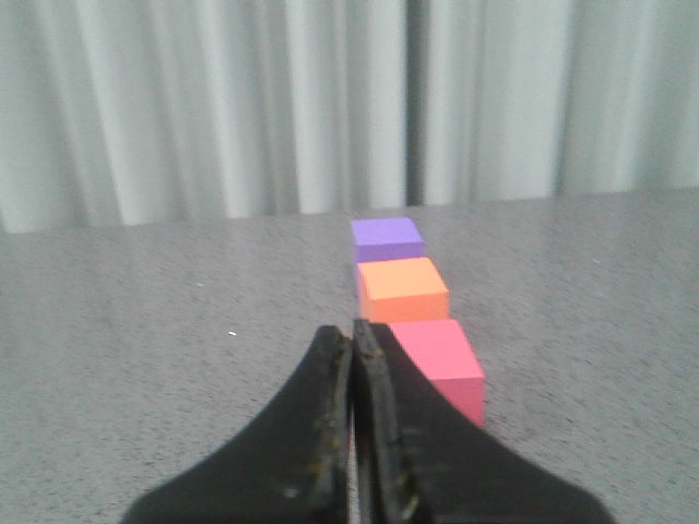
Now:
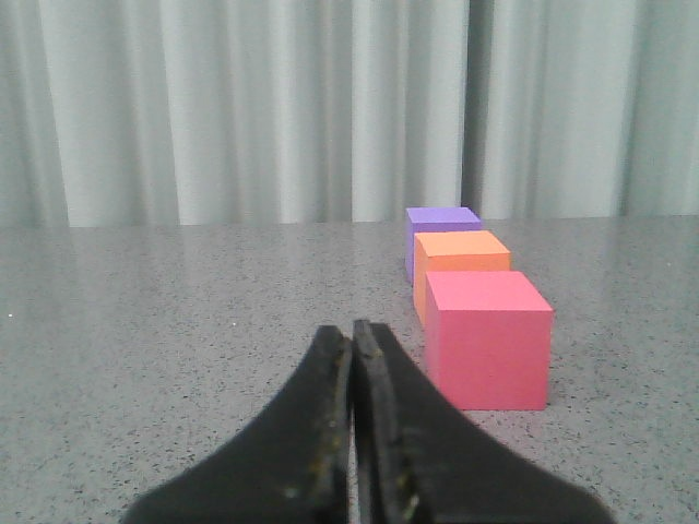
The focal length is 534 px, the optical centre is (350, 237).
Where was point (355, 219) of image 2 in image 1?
[303, 212]
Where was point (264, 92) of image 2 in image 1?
[200, 86]
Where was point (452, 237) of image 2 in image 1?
[395, 270]
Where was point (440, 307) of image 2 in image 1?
hidden
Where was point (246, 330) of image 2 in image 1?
[199, 373]
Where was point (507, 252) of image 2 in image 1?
[445, 291]
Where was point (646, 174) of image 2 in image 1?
[580, 152]
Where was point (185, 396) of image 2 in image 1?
[145, 466]
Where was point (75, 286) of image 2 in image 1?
[20, 321]
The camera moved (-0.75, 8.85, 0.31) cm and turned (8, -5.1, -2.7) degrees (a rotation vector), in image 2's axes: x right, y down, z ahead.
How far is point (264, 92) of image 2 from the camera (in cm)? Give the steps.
In image 1: (200, 86)
Lens distortion: small
Corrected for the turn = (200, 86) rotated by (-8, 5.1, 2.7) degrees = (259, 161)
Parallax in y = 161 - 92 = 69 px
Pixels from centre = 161 - 237 = -76 px
Depth = (focal length * move down - pixels from centre * move ahead) / parallax = (534 * 8.85 - (-76) * 0.31) / 69 = (4725.9 - (-23.56)) / 69 = 4749.46 / 69 = 68.8 cm
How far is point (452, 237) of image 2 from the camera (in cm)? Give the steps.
In image 1: (395, 270)
Lens distortion: small
Corrected for the turn = (395, 270) rotated by (-8, 5.1, 2.7) degrees = (441, 350)
Parallax in y = 350 - 237 = 113 px
Pixels from centre = 350 - 237 = 113 px
Depth = (focal length * move down - pixels from centre * move ahead) / parallax = (534 * 8.85 - 113 * 0.31) / 113 = (4725.9 - 35.03) / 113 = 4690.87 / 113 = 41.5 cm
